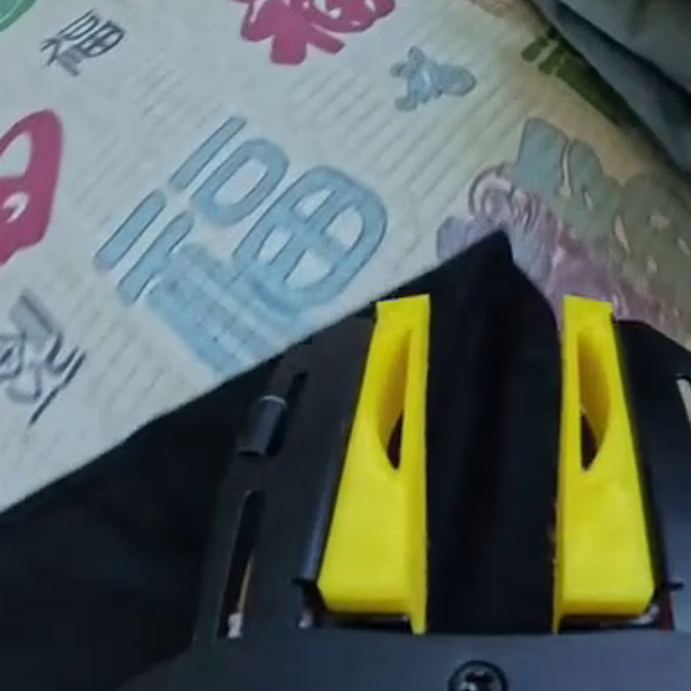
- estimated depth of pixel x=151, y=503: 27.3 centimetres
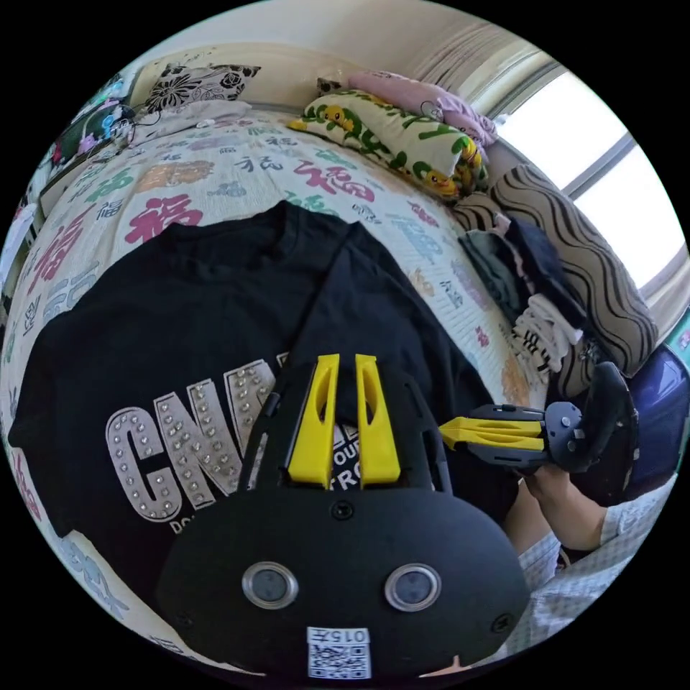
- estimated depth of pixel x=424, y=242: 45.2 centimetres
